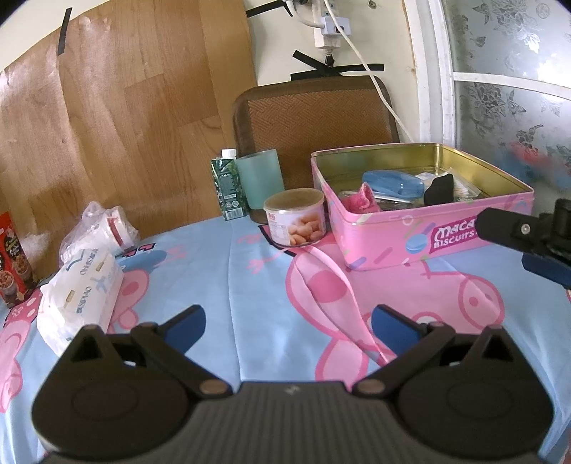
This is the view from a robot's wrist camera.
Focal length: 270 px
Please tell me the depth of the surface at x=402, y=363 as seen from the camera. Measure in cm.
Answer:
6.7 centimeters.
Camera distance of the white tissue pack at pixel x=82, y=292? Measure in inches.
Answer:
9.7 inches.
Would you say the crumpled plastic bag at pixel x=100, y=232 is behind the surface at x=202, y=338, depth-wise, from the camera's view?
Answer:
Yes.
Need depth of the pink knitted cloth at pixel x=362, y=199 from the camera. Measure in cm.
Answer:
31.3 centimeters.
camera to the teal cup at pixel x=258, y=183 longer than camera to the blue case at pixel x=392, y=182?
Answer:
Yes.
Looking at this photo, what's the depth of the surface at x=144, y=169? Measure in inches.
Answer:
19.2 inches.
